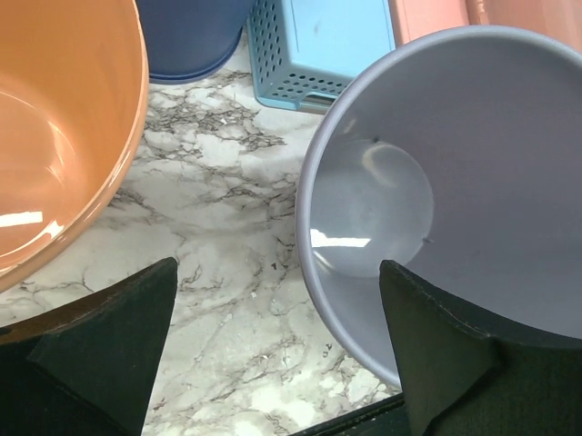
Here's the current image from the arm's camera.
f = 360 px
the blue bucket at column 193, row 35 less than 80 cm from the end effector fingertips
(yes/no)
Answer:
Yes.
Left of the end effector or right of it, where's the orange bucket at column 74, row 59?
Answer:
Left.
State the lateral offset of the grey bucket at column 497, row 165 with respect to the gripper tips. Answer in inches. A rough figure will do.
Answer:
7 in to the right.
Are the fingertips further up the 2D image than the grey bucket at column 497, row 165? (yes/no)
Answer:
No.
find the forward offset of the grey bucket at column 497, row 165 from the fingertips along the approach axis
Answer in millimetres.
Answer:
About 161 mm.
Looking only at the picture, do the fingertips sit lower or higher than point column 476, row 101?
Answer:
Lower.
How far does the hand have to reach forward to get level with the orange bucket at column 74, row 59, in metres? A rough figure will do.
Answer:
About 0.18 m.
